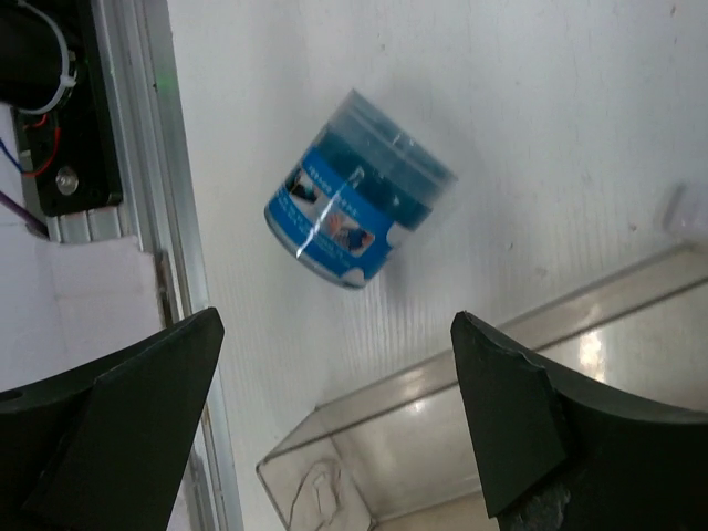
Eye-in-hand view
<question>Estimate the camera's range to the jar @ column 360, row 188.</question>
<answer>Roughly 6.9 inches</answer>
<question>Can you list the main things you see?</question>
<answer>jar, clear-sided bin, metal rail, wires, black gripper fingers</answer>
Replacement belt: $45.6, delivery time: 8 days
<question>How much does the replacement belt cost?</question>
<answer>$45.6</answer>
<question>If you stretched a string from the jar @ column 360, row 188 straight to point column 219, row 385, how long would it be?</question>
<answer>Roughly 7.5 inches</answer>
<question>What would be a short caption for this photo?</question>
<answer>Blue-labelled jar between gripper fingers</answer>
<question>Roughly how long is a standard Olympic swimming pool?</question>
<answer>An Olympic swimming pool is 50 metres long.</answer>
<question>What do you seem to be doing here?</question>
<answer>I seem to be reaching down to pick up a jar from a white surface.</answer>
